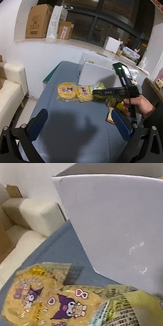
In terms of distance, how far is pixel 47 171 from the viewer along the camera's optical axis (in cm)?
62.6

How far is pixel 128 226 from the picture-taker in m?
0.10

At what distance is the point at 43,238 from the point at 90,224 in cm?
71.5

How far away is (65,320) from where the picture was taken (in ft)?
0.46

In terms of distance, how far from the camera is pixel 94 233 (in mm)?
134

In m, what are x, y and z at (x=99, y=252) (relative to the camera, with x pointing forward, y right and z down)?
(0.151, 0.016, 0.007)

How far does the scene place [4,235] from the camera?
2.556 feet

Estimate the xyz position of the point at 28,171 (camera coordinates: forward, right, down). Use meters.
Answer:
(0.738, -0.273, -0.362)

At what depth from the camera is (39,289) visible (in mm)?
185

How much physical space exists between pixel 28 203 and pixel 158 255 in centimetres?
84.9

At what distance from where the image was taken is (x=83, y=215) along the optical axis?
0.411ft

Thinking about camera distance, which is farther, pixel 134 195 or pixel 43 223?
pixel 43 223

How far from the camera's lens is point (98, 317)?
94 millimetres

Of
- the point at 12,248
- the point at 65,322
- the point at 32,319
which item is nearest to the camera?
the point at 65,322

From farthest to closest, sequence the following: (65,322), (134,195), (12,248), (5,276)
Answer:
(12,248)
(5,276)
(65,322)
(134,195)

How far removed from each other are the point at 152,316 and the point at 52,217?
0.71 metres

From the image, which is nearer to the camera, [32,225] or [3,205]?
[32,225]

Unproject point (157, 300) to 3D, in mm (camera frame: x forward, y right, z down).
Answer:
(88, 45, 33)

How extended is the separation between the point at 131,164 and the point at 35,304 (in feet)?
0.64

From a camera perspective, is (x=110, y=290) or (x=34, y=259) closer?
(x=110, y=290)

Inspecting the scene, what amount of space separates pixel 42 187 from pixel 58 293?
2.263 feet

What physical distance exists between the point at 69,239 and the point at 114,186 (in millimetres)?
185

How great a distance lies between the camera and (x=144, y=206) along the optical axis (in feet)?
0.26
